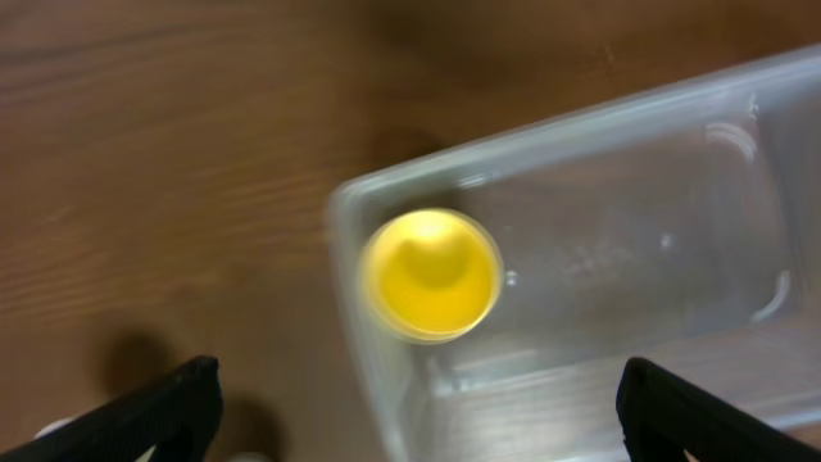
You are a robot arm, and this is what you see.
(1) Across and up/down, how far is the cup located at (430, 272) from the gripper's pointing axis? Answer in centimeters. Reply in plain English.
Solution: Aligning the claw with the cup located at (430, 272) in the end effector's frame takes 1.1 centimetres to the right and 7.0 centimetres down.
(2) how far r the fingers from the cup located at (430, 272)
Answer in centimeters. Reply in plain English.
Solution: The distance separating the cup located at (430, 272) from the fingertips is 17.5 centimetres.
